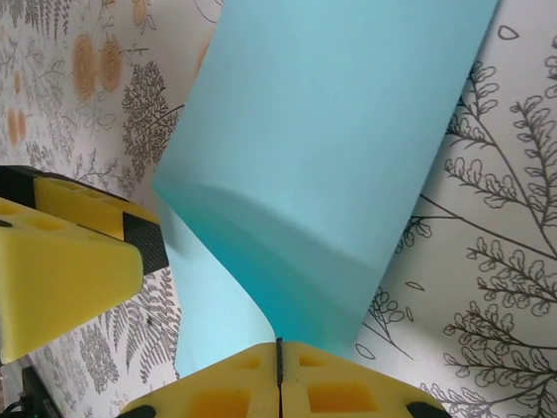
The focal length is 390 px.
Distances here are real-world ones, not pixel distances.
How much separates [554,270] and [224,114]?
11.1 cm

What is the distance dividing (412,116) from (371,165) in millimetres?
16

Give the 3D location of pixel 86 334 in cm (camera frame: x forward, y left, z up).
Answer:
(29.4, 14.9, -9.7)

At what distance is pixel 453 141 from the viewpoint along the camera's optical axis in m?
0.089

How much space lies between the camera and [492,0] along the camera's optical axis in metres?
0.080

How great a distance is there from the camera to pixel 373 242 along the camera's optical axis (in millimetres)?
104

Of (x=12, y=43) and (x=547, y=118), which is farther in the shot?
(x=12, y=43)

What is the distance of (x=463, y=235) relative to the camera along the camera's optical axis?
0.293 ft

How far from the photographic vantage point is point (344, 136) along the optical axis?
0.353ft

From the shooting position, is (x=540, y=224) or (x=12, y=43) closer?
(x=540, y=224)

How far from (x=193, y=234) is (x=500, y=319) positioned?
11.3cm

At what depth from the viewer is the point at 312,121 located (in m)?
0.115

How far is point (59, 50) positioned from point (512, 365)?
312 mm

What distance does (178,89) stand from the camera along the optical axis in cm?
16.7

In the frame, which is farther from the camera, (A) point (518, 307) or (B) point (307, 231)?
(B) point (307, 231)

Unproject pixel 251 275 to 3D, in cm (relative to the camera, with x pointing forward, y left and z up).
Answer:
(13.7, 1.0, -2.4)

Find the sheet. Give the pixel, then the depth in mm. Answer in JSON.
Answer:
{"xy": [341, 124], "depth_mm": 108}

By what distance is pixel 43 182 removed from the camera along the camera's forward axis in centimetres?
15.4
